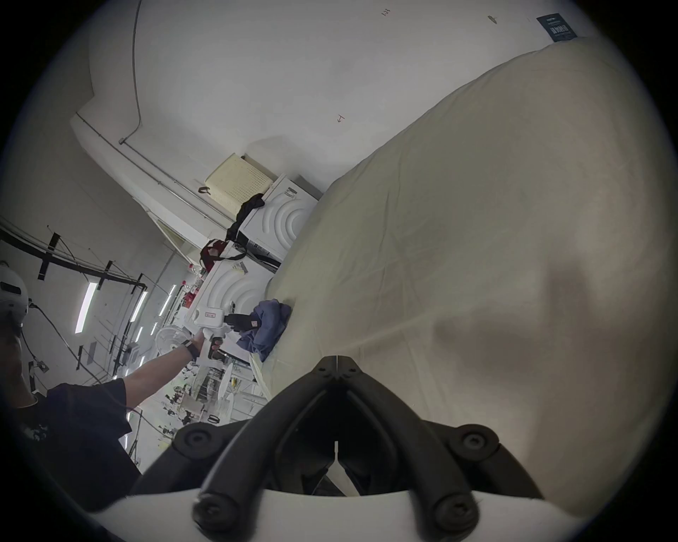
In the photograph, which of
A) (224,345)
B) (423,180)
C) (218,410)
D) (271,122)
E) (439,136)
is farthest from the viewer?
(271,122)

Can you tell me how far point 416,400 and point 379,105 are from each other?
44.95 inches

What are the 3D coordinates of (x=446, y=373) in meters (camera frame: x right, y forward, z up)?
(0.087, 0.135, -0.083)

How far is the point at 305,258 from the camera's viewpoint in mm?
713

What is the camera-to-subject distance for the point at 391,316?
22.6 cm

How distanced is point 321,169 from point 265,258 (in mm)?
747

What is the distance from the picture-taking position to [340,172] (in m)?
1.29

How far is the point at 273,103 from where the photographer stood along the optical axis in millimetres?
923

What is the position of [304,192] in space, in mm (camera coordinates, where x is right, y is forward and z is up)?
(-255, 1409, 584)

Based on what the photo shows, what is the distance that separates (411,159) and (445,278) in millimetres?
384

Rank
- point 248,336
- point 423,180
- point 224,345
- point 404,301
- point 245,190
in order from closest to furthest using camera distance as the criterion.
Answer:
point 404,301 → point 423,180 → point 248,336 → point 224,345 → point 245,190

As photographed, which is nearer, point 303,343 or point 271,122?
point 303,343

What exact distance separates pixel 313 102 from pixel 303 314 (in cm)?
113.9

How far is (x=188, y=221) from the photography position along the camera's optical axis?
5.432 feet

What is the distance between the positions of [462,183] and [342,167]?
46.26 inches

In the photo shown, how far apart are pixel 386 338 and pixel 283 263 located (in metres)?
0.91

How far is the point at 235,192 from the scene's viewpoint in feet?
4.36

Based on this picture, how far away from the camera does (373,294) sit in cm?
27.8

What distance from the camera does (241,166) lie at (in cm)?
136.1

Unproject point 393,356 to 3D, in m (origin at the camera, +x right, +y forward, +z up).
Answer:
(0.056, 0.189, -0.087)

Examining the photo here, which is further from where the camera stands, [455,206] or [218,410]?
[218,410]

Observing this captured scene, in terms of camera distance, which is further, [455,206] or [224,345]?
[224,345]

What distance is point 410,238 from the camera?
27.7 cm
